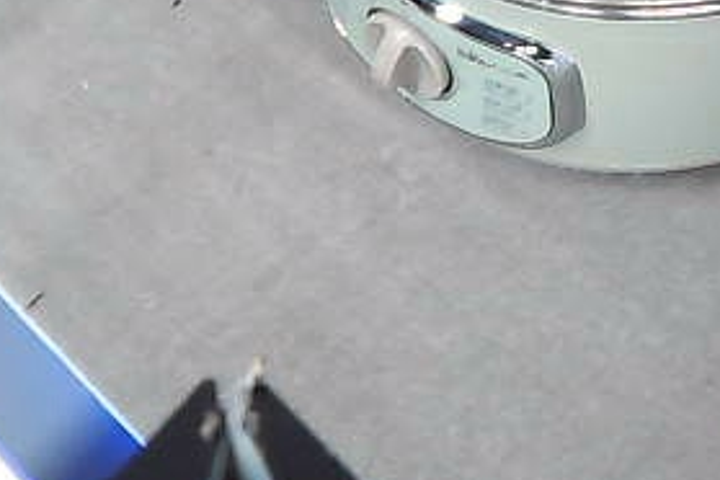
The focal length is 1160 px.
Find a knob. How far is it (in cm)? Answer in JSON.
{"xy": [409, 65], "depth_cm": 41.7}
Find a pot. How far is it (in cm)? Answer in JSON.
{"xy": [587, 40], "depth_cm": 36.9}
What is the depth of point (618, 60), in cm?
37.3
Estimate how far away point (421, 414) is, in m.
0.455
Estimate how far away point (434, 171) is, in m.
0.495
